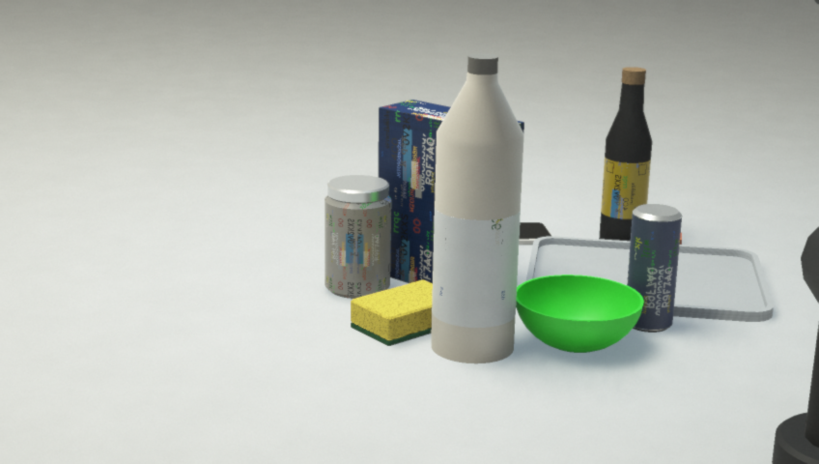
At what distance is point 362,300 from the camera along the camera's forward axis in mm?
1408

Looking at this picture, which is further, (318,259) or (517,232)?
(318,259)

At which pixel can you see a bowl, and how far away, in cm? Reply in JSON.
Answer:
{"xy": [578, 305], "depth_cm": 143.7}

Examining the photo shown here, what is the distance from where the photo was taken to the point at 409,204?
1522mm

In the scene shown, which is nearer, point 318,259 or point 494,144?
point 494,144

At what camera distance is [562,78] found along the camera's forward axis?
275.5 centimetres

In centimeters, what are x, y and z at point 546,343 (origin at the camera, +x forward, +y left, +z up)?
(136.4, -14.4, -11.8)

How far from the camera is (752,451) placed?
1.161 m

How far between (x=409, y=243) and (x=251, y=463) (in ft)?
1.558

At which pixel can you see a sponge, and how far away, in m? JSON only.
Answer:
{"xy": [394, 313], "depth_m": 1.372}

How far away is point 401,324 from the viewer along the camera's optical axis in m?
1.373

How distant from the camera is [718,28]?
135.38 inches

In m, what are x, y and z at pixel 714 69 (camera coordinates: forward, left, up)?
(2.892, -0.681, 0.364)

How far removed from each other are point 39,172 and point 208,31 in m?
1.323

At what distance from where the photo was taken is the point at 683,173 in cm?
205.1

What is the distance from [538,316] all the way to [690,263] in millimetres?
377

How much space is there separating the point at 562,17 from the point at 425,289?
2.255m

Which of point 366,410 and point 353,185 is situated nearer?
point 366,410

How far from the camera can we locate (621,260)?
1.639 meters
